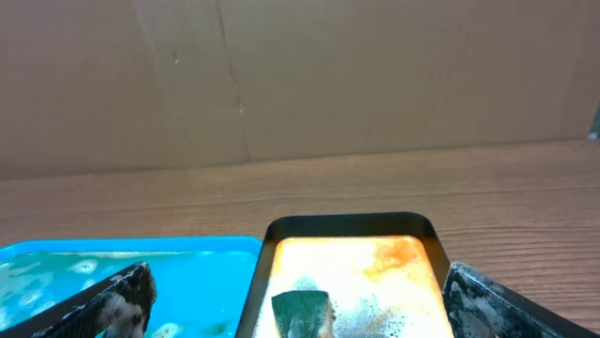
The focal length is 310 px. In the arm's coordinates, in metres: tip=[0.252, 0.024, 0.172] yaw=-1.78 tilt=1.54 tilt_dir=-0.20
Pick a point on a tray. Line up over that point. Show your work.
Tray: pixel (390, 223)
Going straight down, the gripper lands: below the picture
Offset right in the picture: about 0.092 m
Offset up in the picture: about 0.230 m
Picture right, in the arm's axes = (cos(yaw), sin(yaw)) = (cos(-1.78), sin(-1.78)) = (-0.208, -0.978)
Picture up, in the arm's axes = (-sin(yaw), cos(yaw)) = (0.978, -0.208)
Move = offset right * picture right + offset up * picture up = 0.092 * (-0.208, -0.978) + 0.230 * (0.978, -0.208) = (0.206, -0.138) m
New position = tip + move = (0.252, 0.024) + (0.206, -0.138) = (0.458, -0.114) m
Distance to move = sqrt(0.206^2 + (-0.138)^2) = 0.248 m
Already lined up (within 0.02 m)? 0.248 >= 0.02, so no
